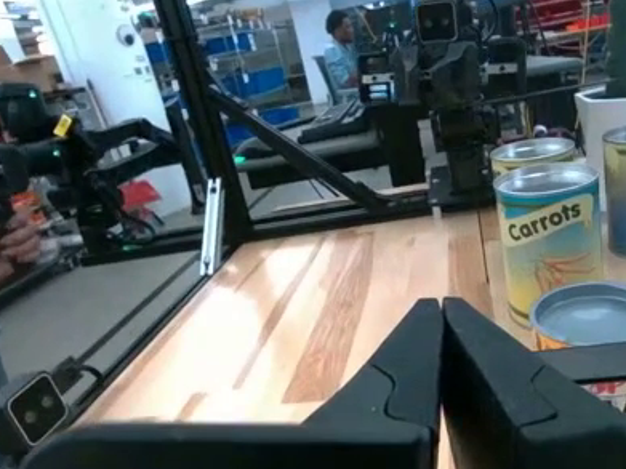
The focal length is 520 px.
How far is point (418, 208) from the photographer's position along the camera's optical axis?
755 millimetres

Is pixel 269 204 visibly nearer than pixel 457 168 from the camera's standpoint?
No

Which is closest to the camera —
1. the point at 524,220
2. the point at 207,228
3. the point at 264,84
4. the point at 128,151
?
the point at 524,220

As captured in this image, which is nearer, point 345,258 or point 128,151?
point 345,258

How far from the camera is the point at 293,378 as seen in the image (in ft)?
1.47

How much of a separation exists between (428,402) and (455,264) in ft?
1.71

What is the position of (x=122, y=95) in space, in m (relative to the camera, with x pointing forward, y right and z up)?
(4.315, -1.451, 1.081)

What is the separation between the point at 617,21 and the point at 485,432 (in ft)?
2.11

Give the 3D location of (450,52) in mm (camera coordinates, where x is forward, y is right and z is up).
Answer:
(523, 142, 188)

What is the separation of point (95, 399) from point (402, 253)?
35.3cm

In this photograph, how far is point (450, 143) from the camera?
707 millimetres

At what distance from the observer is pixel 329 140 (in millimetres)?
1254

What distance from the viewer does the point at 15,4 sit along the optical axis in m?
4.38

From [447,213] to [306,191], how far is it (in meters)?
0.33

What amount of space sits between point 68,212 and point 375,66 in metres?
0.59

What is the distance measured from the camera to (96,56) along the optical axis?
4225mm

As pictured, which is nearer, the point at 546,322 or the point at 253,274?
the point at 546,322

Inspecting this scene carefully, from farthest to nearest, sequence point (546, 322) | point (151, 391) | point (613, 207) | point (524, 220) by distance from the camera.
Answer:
point (151, 391) > point (613, 207) > point (524, 220) > point (546, 322)

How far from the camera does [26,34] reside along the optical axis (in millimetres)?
4459

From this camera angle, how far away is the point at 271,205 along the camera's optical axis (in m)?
1.00

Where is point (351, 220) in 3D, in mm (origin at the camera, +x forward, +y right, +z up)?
(784, 60, 21)

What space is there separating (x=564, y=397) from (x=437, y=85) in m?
0.49

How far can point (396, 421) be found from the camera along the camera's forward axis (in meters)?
0.06
